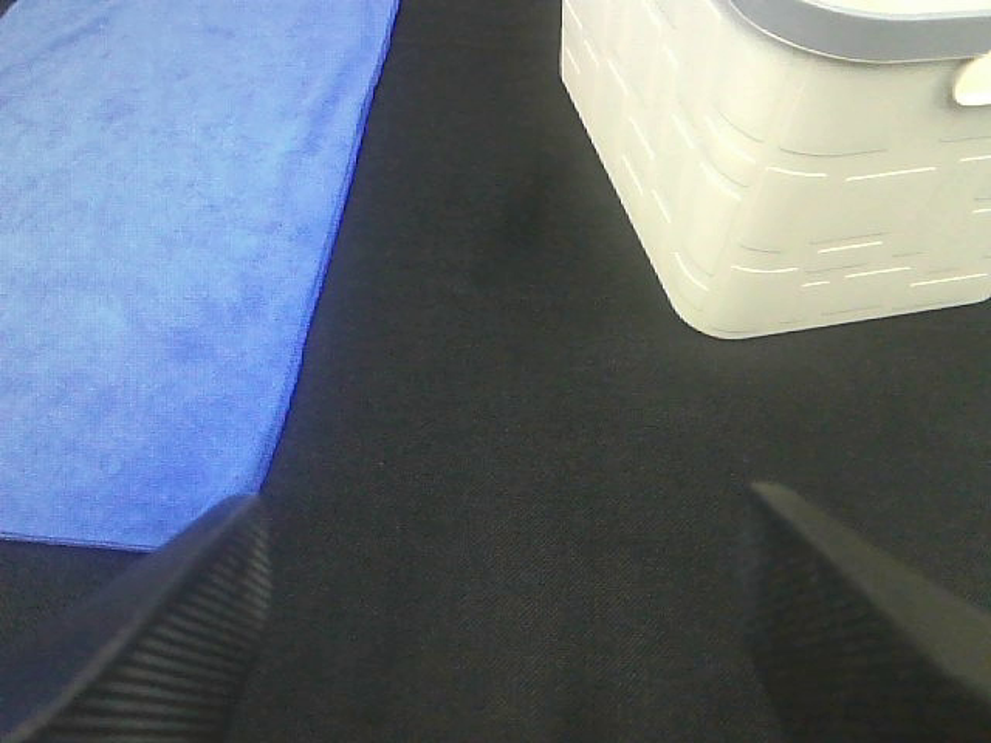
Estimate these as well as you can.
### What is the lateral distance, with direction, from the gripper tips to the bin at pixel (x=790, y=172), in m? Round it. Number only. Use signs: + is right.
0.14

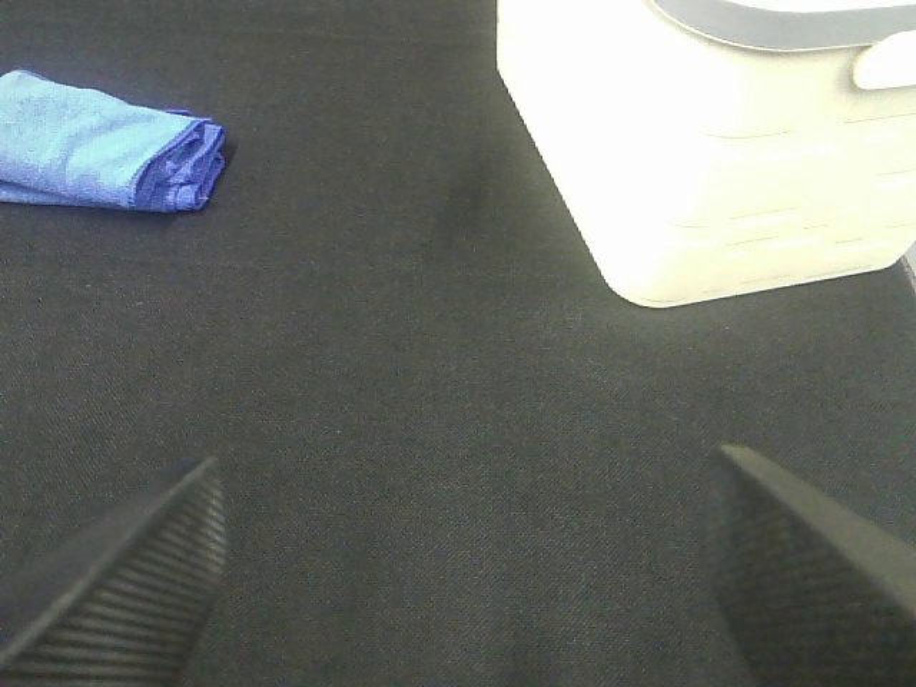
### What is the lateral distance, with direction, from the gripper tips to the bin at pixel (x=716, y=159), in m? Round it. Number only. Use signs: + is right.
0.13

